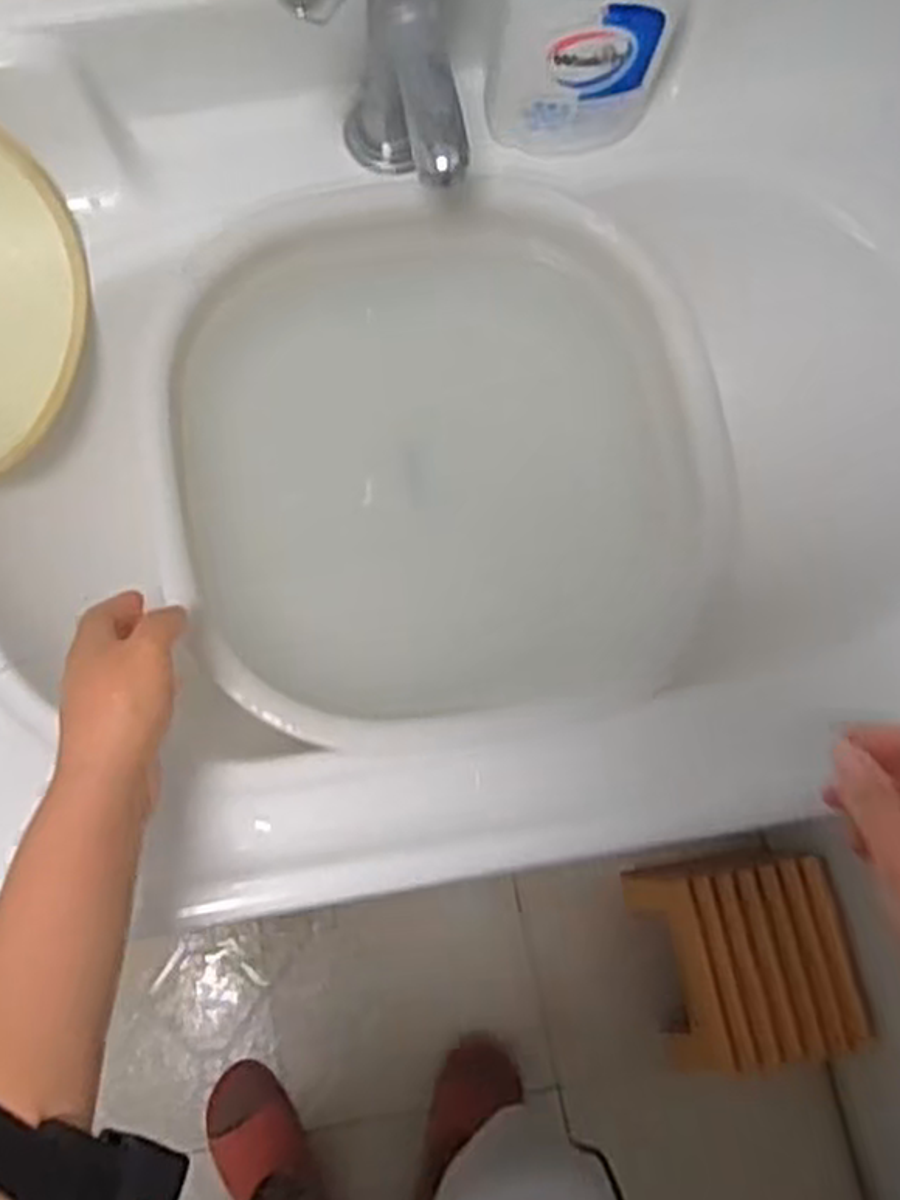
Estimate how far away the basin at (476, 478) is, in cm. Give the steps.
Opposite edges: (160, 474), (729, 474)
Physical size ≈ 32.6 cm
Size in pixels = 729 − 160 = 569 px
Focal length ≈ 1100 px
Distance = focal length × physical size ÷ size in pixels = 1100 × 32.6 ÷ 569 = 63.0 cm
